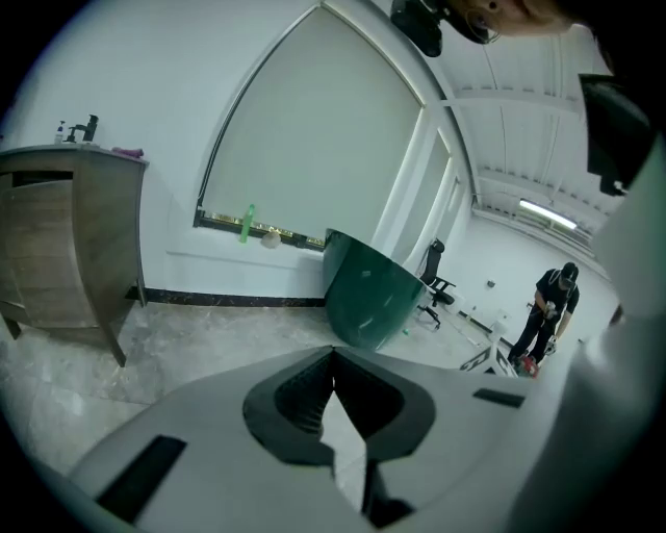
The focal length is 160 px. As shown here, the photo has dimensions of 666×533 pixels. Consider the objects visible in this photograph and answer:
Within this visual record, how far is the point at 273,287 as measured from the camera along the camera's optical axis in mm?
1085

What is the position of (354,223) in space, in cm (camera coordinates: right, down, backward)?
(20.6, -43.8, -148.1)

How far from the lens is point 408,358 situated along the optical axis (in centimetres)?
114.3

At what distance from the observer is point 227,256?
0.825 metres

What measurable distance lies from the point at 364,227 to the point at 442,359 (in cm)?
158.7

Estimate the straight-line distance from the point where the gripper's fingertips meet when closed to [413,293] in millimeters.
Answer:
719

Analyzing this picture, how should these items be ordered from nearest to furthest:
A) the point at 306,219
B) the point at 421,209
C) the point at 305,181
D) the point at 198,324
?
1. the point at 198,324
2. the point at 305,181
3. the point at 306,219
4. the point at 421,209

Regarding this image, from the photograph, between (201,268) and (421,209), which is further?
(421,209)

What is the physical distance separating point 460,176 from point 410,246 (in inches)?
78.22

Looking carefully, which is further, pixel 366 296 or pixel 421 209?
pixel 421 209

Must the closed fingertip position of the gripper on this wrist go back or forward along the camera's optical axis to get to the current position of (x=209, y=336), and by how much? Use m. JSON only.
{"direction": "forward", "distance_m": 0.559}

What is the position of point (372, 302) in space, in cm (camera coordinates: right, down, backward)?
(19.8, 17.3, -77.6)

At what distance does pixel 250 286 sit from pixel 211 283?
0.812 ft

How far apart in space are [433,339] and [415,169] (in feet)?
6.467

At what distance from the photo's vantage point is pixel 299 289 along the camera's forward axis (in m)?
1.223

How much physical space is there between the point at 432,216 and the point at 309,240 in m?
2.027

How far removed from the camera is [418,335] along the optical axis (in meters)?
1.596

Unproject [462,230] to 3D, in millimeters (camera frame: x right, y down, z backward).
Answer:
(3148, -923, -3142)

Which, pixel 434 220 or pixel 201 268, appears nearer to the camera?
pixel 201 268

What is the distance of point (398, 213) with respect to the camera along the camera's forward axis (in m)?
1.562

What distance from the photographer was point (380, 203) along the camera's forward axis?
1.561 meters

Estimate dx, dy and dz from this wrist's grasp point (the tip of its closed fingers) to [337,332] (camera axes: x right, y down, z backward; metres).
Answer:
(0.025, 0.406, -0.967)

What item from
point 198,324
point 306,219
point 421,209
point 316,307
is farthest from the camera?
point 421,209

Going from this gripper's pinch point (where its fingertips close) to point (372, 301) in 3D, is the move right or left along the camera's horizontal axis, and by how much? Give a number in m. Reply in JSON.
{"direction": "right", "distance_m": 0.189}

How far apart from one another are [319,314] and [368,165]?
4.644 feet

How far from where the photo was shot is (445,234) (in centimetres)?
270.7

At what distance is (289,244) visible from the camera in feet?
4.264
